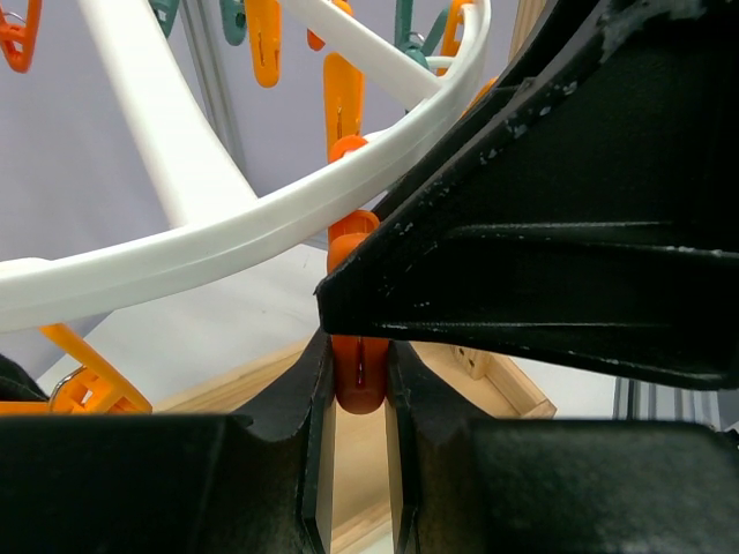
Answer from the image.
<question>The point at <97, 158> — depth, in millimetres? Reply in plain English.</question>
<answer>It's roughly 595mm from the lens.</answer>
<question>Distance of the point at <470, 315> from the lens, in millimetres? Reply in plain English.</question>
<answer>Depth: 93mm.</answer>
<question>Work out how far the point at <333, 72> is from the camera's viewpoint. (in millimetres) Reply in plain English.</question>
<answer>199mm, roughly.</answer>
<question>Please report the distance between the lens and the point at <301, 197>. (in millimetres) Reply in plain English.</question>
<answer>The camera is 108mm from the point at <301, 197>.</answer>
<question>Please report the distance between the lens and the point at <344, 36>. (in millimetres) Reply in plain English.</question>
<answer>About 169mm.</answer>
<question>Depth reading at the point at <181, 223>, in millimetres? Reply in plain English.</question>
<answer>Close to 106mm.</answer>
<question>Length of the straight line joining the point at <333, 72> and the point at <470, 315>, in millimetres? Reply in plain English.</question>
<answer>Straight line: 151mm.</answer>
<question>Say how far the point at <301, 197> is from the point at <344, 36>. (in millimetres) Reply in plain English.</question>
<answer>~95mm</answer>
